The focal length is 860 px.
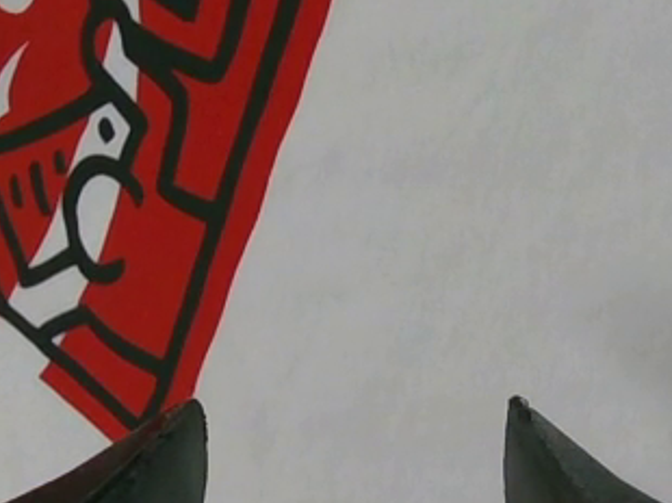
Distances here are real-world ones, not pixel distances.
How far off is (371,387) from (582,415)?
0.060 m

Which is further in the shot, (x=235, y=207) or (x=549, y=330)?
(x=235, y=207)

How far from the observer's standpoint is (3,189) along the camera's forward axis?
1.061 feet

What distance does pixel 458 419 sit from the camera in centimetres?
22.1

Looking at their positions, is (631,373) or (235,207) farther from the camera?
(235,207)

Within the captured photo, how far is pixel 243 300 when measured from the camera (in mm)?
260

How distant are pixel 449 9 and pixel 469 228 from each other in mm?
55

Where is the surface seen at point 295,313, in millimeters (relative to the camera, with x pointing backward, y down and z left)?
(-249, 18, 12)

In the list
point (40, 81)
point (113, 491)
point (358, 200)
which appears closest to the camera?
point (113, 491)

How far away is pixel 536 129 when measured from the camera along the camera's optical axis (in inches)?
8.08

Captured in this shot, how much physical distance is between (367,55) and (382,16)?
1.1 centimetres

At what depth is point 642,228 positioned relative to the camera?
0.629 feet

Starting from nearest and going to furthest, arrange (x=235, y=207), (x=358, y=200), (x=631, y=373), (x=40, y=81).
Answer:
(x=631, y=373)
(x=358, y=200)
(x=235, y=207)
(x=40, y=81)

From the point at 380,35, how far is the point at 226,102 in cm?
5.6

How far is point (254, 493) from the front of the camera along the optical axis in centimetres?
26.2

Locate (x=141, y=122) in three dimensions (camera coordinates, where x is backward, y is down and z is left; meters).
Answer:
(-0.280, -0.041, 0.062)

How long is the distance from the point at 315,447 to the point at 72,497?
0.506ft

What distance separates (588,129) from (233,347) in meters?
0.126

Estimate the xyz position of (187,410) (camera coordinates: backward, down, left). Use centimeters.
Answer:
(-13.9, 2.6, 2.4)

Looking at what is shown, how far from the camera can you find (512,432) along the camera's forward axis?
133 mm

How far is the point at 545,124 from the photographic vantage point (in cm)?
20.4

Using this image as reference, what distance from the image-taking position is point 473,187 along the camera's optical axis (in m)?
0.215

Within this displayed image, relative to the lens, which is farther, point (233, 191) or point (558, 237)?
point (233, 191)
